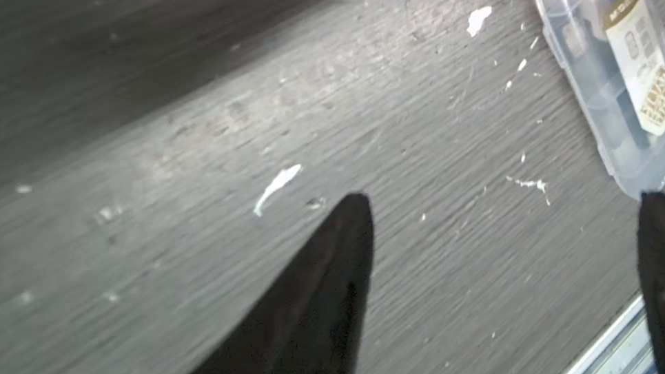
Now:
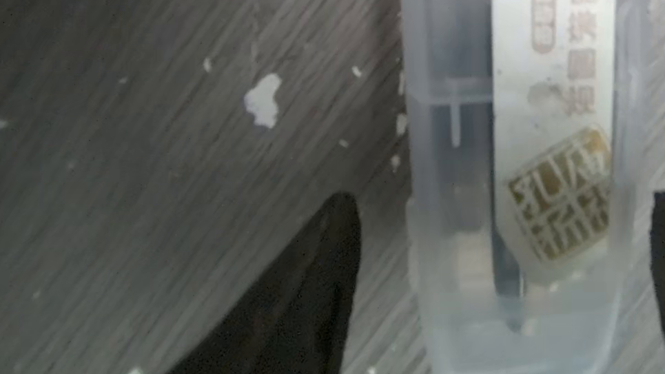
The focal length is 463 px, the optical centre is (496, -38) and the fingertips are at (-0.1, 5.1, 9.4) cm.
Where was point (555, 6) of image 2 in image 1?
[635, 39]
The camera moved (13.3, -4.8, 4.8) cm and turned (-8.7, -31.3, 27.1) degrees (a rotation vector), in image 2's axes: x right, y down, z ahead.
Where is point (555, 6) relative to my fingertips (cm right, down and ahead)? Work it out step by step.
In image 1: (635, 39)
Lens distortion: small
Without the rotation = (635, 39) rotated by (8.7, 31.3, -27.1) degrees = (1012, -194)
Shift in x = 1012 - 555 = 457 px
Pixels from centre = 1012 - 496 = 516 px
Depth = (focal length * move right - pixels from centre * move ahead) / shift = (463 * 13.3 - 516 * 4.8) / 457 = (6157.9 - 2476.8) / 457 = 3681.1 / 457 = 8.1 cm
Right of the camera = (x - centre x) * depth / focal length = (555 - 496) * 8.1 / 463 = 1.0 cm
Down from the camera = (y - centre y) * depth / focal length = (6 - (-38)) * 8.1 / 463 = 0.8 cm
Offset = (right, down, depth) - fingertips = (1.0, 0.8, 8.1) - (-0.1, 5.1, 9.4) = (1.1, -4.3, -1.3) cm
Would the fingertips close on that exact spot? no
